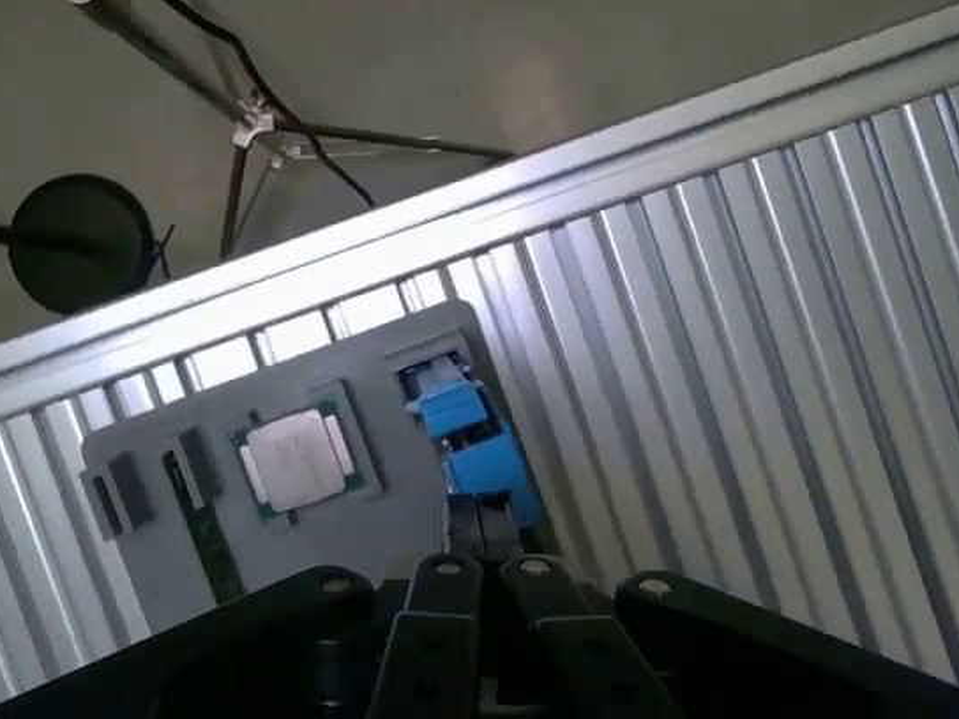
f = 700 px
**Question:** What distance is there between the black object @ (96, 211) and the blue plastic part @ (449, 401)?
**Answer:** 105.1 centimetres

